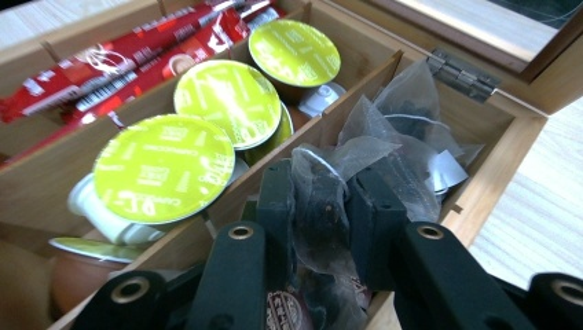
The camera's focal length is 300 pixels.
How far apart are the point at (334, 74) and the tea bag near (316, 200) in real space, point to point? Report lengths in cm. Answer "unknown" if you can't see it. about 10.0 cm
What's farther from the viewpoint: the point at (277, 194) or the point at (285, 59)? the point at (285, 59)
